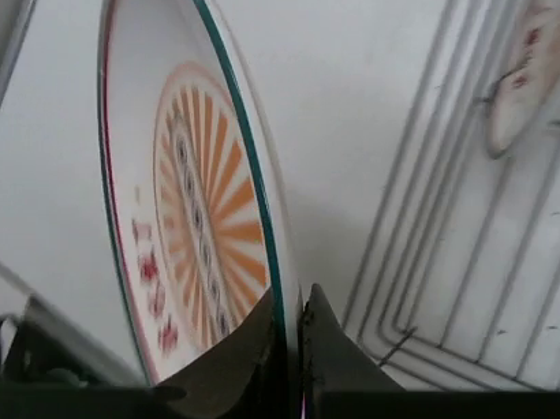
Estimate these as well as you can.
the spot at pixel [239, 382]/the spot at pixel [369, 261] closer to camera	The spot at pixel [239, 382]
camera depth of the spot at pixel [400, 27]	18 inches
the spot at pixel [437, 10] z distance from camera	17 inches
